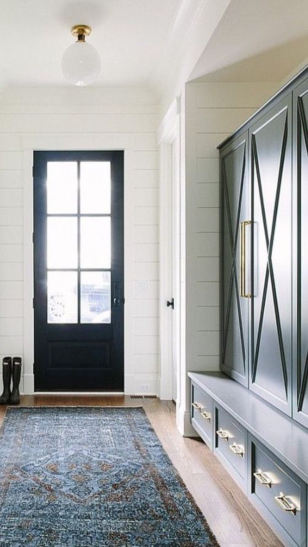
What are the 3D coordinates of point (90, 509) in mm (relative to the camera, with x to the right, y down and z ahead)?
(-288, 1075, 2760)

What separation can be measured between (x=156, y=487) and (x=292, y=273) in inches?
51.1

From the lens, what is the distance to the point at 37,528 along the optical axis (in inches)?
101

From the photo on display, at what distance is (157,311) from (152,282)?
264 mm

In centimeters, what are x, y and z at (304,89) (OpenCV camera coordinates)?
(62, -76, 250)

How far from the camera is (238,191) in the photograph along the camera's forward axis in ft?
11.6

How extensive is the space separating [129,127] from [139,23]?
1.54 m

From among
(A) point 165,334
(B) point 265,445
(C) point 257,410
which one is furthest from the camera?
(A) point 165,334

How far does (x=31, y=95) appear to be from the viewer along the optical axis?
5340mm

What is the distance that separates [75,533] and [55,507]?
0.30m

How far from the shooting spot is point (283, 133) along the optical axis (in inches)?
109

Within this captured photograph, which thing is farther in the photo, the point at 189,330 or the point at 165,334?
the point at 165,334

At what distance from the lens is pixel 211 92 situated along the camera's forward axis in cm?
403

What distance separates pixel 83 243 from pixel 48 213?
1.34 feet

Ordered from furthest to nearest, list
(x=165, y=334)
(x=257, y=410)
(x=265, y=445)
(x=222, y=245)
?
(x=165, y=334) > (x=222, y=245) > (x=257, y=410) > (x=265, y=445)

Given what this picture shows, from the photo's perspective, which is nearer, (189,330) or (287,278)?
(287,278)

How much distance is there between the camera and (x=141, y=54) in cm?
450

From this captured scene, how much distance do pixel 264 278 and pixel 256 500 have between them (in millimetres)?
1083

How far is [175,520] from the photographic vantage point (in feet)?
8.66

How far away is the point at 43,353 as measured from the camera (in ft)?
17.8

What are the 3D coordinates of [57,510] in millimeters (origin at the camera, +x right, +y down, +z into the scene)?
(-437, 1073, 2746)

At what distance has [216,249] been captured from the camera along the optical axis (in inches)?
159

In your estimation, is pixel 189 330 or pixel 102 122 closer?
pixel 189 330
